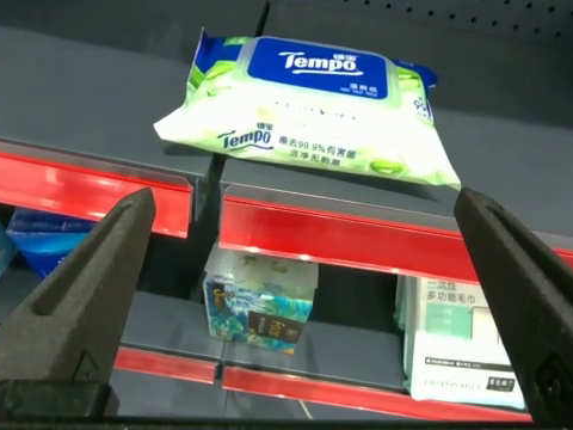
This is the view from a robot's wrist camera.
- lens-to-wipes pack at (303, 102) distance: 25.3 centimeters.
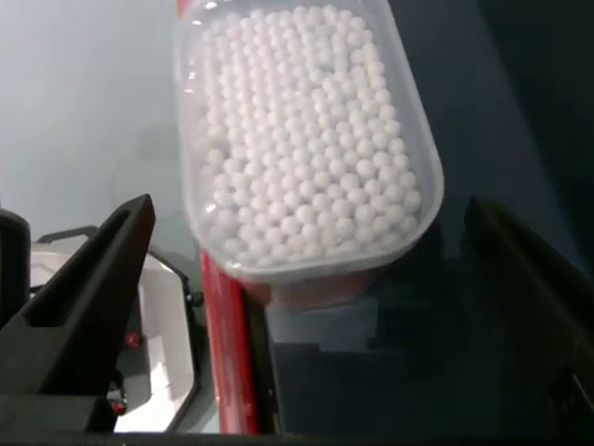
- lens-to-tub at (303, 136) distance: 10.5 centimeters.
